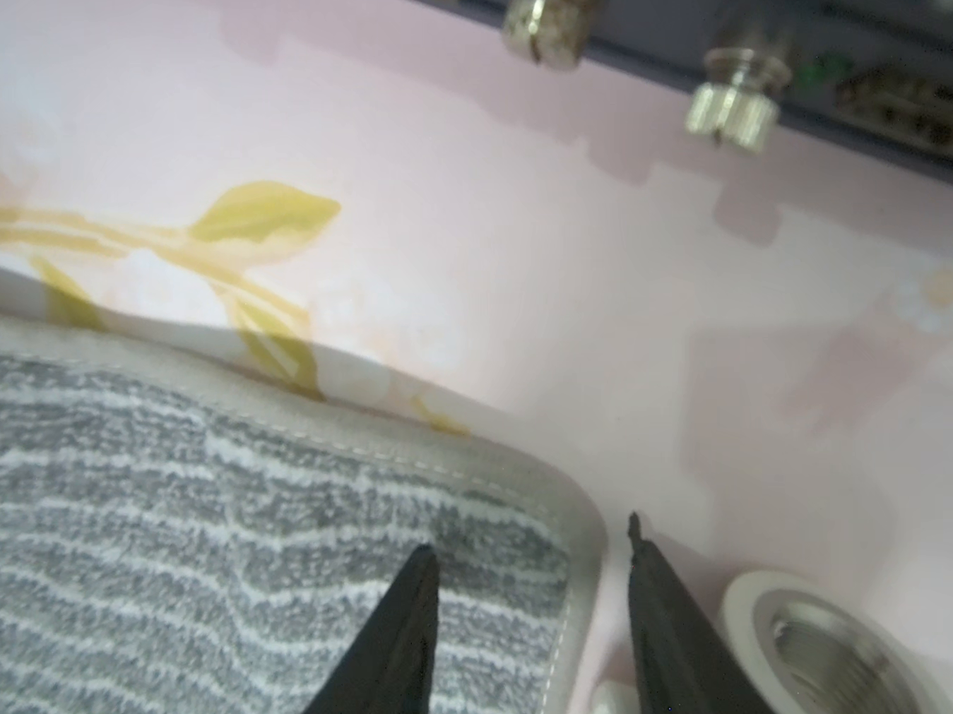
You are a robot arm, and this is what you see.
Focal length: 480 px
<question>To touch the dishcloth seen at (115,510) and then the threaded fitting seen at (826,650), should the gripper travel to the right or left?</question>
<answer>right</answer>
<question>Should someone push the dishcloth seen at (115,510) rightward, as the camera sees it, to bring it within the gripper's reach?</question>
<answer>yes</answer>
<question>Taking leftward in the camera view as positive, is the sideways position of the threaded fitting seen at (826,650) minus that of the gripper negative or positive?</question>
<answer>negative</answer>
